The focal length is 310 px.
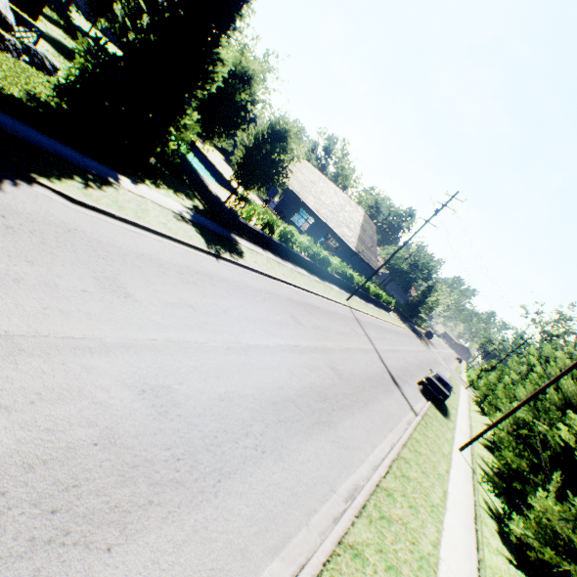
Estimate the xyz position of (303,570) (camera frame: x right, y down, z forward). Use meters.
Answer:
(0.22, 4.08, 4.54)

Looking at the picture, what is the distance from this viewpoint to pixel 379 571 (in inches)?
218

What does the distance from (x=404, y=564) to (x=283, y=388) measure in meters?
4.23

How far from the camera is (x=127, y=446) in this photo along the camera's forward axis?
4156 mm

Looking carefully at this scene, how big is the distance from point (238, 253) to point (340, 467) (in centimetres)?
949

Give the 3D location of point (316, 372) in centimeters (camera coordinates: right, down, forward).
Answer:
(95, 282, 1054)

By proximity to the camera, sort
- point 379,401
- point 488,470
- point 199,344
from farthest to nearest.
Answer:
point 488,470, point 379,401, point 199,344

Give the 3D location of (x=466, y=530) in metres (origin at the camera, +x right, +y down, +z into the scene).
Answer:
(5.36, 7.29, 9.37)

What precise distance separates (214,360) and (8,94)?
1032 centimetres

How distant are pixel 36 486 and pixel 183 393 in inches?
96.4

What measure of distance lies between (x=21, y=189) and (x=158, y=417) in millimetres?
5658

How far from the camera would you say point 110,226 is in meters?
8.13

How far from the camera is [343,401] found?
34.0 feet

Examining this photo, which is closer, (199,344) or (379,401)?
(199,344)

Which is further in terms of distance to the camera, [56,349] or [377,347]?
[377,347]

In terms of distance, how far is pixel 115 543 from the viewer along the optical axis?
10.9ft

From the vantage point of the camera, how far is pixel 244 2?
12.0 meters

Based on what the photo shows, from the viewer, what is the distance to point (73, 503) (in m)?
3.32

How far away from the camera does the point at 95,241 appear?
714 cm

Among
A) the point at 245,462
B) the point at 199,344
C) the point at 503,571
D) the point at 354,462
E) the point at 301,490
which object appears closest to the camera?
the point at 245,462

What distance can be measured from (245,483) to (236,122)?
1929cm

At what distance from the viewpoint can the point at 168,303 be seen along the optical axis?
7330 mm
